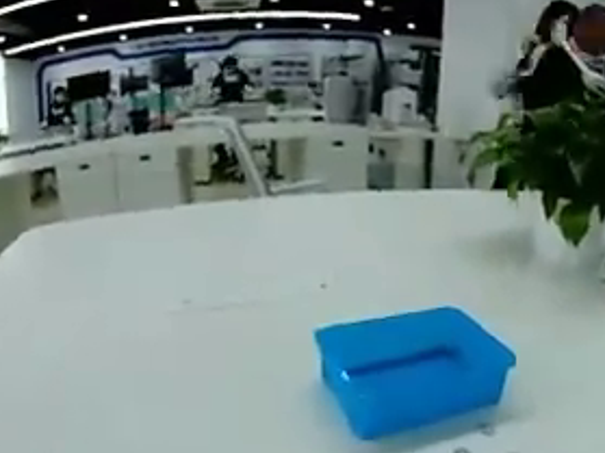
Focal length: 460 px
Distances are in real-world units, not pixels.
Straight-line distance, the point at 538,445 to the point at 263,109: 469.2 cm.
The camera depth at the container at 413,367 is 45.7 cm.
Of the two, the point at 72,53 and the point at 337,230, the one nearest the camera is the point at 337,230.
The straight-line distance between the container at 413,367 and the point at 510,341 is 14.1 cm.
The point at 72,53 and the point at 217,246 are 582.2 cm apart.
